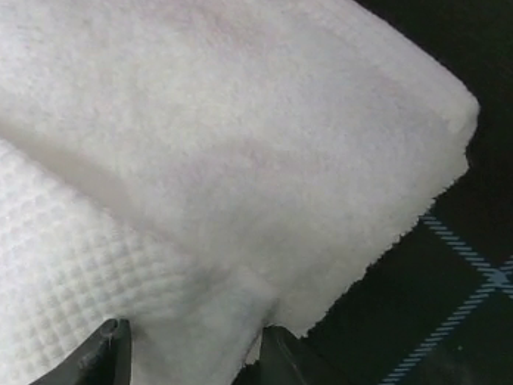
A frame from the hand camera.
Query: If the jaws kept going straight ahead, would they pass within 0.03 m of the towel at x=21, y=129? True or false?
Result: false
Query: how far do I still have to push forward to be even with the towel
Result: 0.061 m forward.
